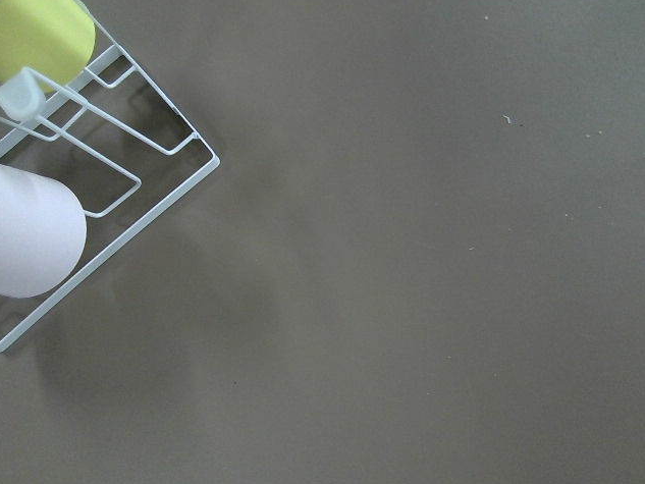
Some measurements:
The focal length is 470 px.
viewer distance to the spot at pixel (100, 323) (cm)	38.1
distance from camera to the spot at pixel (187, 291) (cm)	37.8
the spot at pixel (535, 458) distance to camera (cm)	33.9
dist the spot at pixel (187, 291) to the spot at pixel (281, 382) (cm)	10.3
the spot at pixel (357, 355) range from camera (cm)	35.9
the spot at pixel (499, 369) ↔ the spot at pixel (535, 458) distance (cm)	6.6
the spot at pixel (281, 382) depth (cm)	36.2
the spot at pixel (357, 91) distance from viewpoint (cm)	38.6
